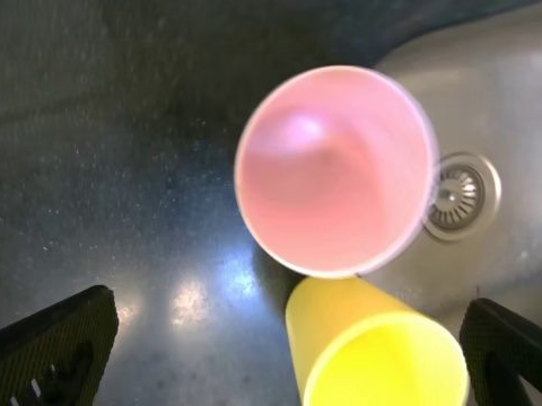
Q: What's the camera depth reading for the point at (495, 181)? Answer in a sentence.
A: From the viewpoint of this photo, the point at (495, 181) is 9.8 in away.
Q: Identify the one closer to the camera: the point at (29, 78) or the point at (5, 369). Answer in a sentence.
A: Measured from the camera, the closer of the point at (29, 78) and the point at (5, 369) is the point at (5, 369).
Q: am i right that the point at (24, 156) is further from camera than the point at (262, 325)
A: no
Q: I'd like the distance from the camera to the point at (105, 63). Answer in a sentence.
A: In camera coordinates, the point at (105, 63) has a depth of 7.5 in.
Q: Range to the point at (15, 164)? Answer in a sentence.
A: The depth of the point at (15, 164) is 7.4 in.
Q: Tell me the distance between the point at (105, 63) and the point at (15, 164). Answer in a sentence.
A: Measured in 3D, the distance from the point at (105, 63) to the point at (15, 164) is 2.8 in.
